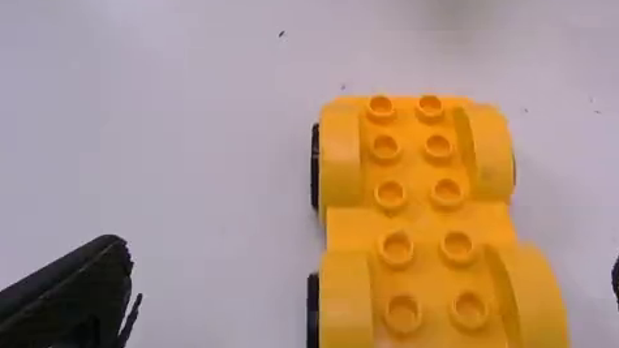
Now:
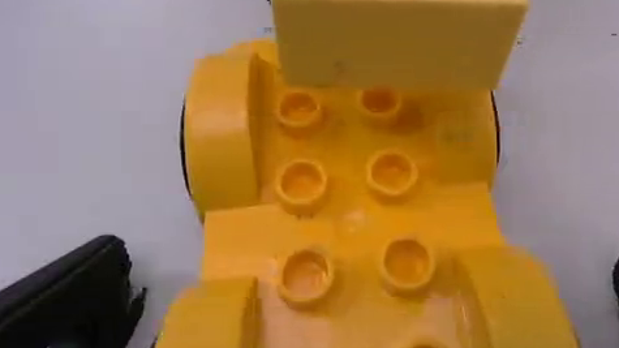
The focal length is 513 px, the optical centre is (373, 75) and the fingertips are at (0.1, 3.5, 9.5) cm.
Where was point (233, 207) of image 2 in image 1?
[347, 207]
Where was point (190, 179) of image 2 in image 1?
[321, 186]
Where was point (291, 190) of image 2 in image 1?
[383, 199]
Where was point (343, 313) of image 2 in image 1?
[419, 272]
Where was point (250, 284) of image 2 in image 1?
[366, 249]
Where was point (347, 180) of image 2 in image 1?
[418, 194]
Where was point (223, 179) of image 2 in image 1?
[342, 187]
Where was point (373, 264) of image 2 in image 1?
[437, 245]
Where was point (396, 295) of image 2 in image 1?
[452, 265]
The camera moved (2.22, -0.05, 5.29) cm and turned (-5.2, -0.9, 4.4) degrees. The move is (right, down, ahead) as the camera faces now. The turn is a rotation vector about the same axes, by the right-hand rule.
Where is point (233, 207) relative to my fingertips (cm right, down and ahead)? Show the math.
In image 1: (347, 207)
Lens distortion: small
Without the rotation = (347, 207) rotated by (5.2, 0.9, -4.4) degrees = (364, 160)
Parallax in x = 364 − 233 = 131 px
Pixels from centre = 364 − 373 = -9 px
Depth = (focal length × move right − pixels from centre × move ahead) ÷ parallax = (513 × 2.22 − (-9) × 5.29) ÷ 131 = (1138.86 − (-47.61)) ÷ 131 = 1186.47 ÷ 131 = 9.1 cm
Right of the camera = (x − centre x) × depth ÷ focal length = (233 − 373) × 9.1 ÷ 513 = -2.5 cm
Down from the camera = (y − centre y) × depth ÷ focal length = (207 − 75) × 9.1 ÷ 513 = 2.3 cm
From the fingertips = (right, down, depth) − fingertips = (-2.5, 2.3, 9.1) − (0.1, 3.5, 9.5) = (-2.6, -1.2, -0.4) cm
If I closed now, would that point be between the fingertips? maybe
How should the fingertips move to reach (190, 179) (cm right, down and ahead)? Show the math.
In image 1: (321, 186)
Lens distortion: small
Without the rotation = (321, 186) rotated by (5.2, 0.9, -4.4) degrees = (337, 141)
Parallax in x = 337 − 190 = 147 px
Pixels from centre = 337 − 373 = -36 px
Depth = (focal length × move right − pixels from centre × move ahead) ÷ parallax = (513 × 2.22 − (-36) × 5.29) ÷ 147 = (1138.86 − (-190.44)) ÷ 147 = 1329.3 ÷ 147 = 9.0 cm
Right of the camera = (x − centre x) × depth ÷ focal length = (190 − 373) × 9.0 ÷ 513 = -3.2 cm
Down from the camera = (y − centre y) × depth ÷ focal length = (179 − 75) × 9.0 ÷ 513 = 1.8 cm
From the fingertips = (right, down, depth) − fingertips = (-3.2, 1.8, 9.0) − (0.1, 3.5, 9.5) = (-3.3, -1.7, -0.5) cm
If I closed now, would that point be between the fingertips? maybe
